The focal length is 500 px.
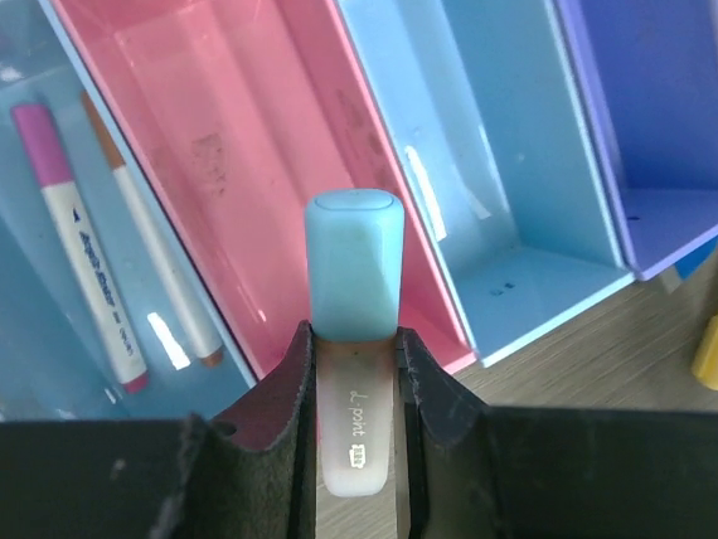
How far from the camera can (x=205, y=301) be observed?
16.0 cm

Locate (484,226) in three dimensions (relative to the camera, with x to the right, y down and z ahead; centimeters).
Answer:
(6.5, -2.3, 25.7)

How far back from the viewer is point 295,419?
86mm

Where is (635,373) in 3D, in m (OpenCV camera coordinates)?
(0.176, 0.066, 0.307)

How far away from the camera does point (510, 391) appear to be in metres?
0.284

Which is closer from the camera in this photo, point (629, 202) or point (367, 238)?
point (367, 238)

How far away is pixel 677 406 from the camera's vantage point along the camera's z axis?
0.322 meters

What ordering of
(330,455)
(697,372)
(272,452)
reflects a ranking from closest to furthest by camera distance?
(272,452)
(330,455)
(697,372)

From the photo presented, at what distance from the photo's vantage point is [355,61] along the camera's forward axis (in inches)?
6.05

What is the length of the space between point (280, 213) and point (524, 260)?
12.1 cm

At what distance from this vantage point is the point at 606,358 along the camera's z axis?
0.978 feet

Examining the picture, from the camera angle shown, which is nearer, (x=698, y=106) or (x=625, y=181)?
(x=698, y=106)

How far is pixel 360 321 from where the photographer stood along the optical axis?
12.4 cm

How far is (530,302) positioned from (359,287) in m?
0.114

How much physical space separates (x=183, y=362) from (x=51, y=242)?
0.075 m

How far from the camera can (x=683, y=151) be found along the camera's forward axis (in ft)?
0.755

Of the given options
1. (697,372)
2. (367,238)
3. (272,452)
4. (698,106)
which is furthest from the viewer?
(697,372)

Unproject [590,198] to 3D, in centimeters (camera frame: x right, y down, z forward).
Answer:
(9.2, -2.8, 19.4)

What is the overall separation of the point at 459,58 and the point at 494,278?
0.353 feet

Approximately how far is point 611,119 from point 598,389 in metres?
0.162

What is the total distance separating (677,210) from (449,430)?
8.32 inches

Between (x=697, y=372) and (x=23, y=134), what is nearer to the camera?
(x=23, y=134)

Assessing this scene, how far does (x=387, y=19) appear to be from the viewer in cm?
22.3
